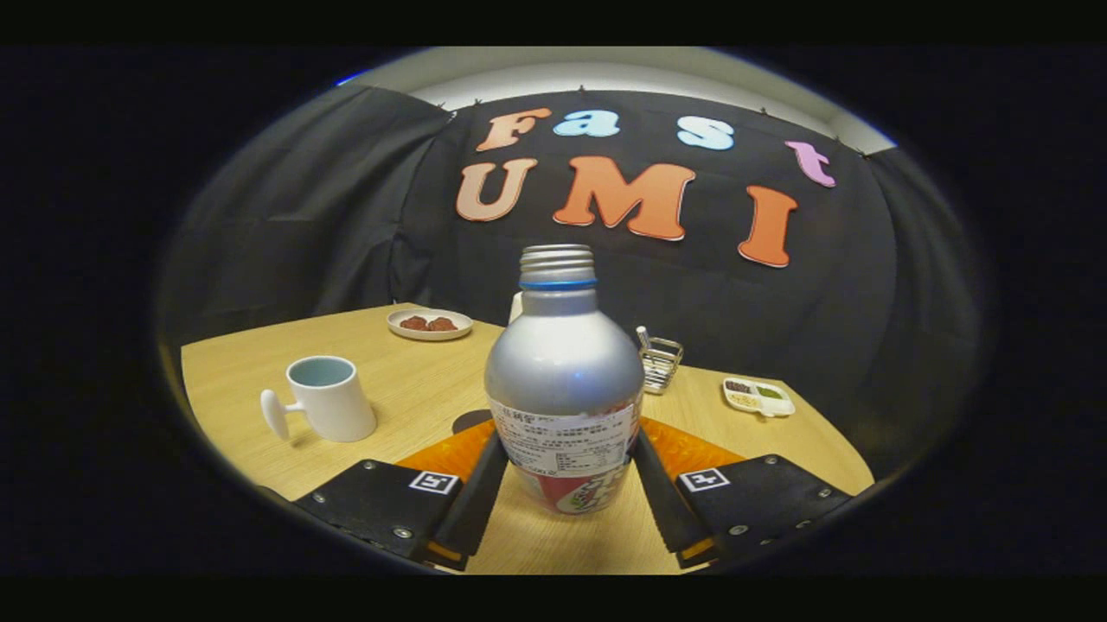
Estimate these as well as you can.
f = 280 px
1. In the wrist camera image, does the bottle need to be moved right or left to be at the white mug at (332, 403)?
left
2. The small white dish at (428, 335) stays put while the white mug is moved to it. Is that move closer to the camera or farther from the camera?
farther
3. Is the bottle wider than 10 centimetres across? Return a boolean.
False
